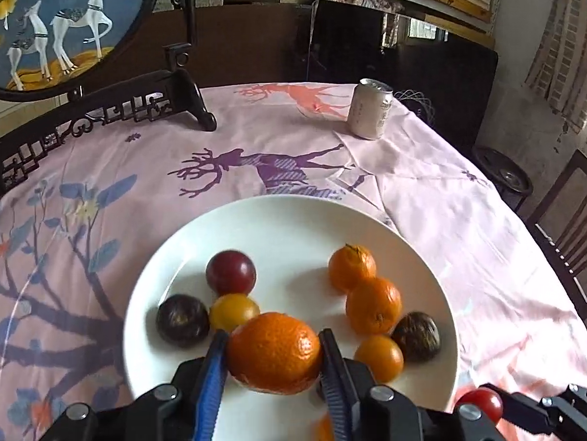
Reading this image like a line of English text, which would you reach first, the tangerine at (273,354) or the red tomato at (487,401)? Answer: the tangerine
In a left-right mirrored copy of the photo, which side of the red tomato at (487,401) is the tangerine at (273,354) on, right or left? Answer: right
